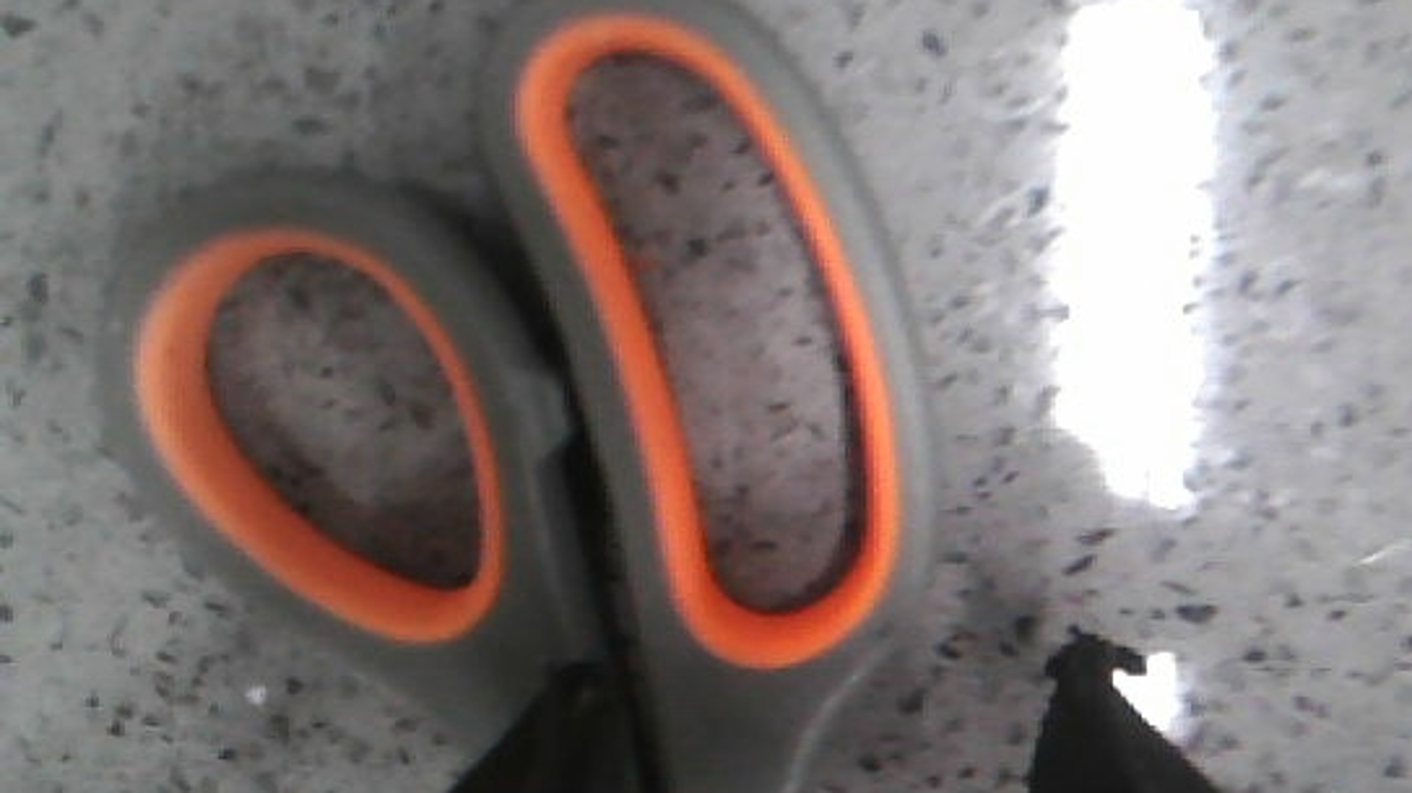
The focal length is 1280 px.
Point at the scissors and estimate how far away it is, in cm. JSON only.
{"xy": [732, 687], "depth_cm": 12.5}
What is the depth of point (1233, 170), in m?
0.125
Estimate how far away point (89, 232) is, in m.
0.127
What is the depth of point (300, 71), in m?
0.125
